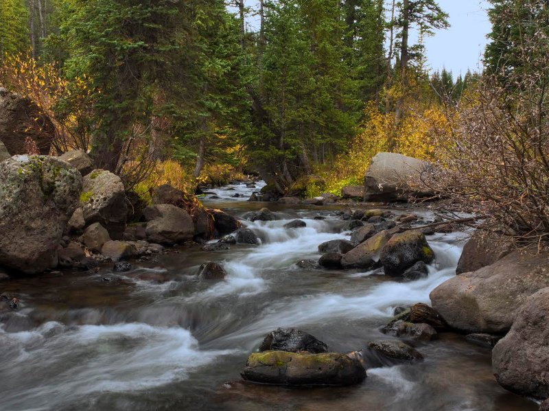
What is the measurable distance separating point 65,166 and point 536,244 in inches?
339

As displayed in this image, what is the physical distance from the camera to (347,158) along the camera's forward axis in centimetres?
2666

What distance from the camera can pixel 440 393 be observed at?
17.0 feet

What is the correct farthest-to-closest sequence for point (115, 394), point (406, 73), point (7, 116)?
point (406, 73) > point (7, 116) > point (115, 394)

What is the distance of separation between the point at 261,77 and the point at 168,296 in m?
15.3

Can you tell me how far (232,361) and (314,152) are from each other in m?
21.3

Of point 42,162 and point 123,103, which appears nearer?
point 42,162

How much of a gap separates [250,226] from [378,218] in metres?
4.03

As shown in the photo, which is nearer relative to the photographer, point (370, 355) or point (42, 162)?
point (370, 355)

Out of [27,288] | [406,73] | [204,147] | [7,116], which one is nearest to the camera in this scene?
[27,288]

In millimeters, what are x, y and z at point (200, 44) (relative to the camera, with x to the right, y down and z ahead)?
(-2165, -4668, 13789)

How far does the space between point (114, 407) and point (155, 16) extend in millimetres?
11671

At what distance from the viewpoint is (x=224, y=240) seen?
13.1m

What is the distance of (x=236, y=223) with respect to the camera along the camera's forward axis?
14539 mm

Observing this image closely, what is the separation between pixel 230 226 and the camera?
1435cm

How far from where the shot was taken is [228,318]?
7.99 meters

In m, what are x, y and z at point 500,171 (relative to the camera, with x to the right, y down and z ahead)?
(2.80, -0.42, 5.86)

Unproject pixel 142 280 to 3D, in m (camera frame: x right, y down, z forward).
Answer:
(-2.66, 1.52, 9.54)

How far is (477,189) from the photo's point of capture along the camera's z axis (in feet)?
20.4

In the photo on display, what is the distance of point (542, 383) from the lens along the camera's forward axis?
457 cm

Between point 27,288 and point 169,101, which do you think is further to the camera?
point 169,101

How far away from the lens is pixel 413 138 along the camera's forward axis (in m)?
23.4

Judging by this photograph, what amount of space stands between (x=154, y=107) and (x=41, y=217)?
5171 mm
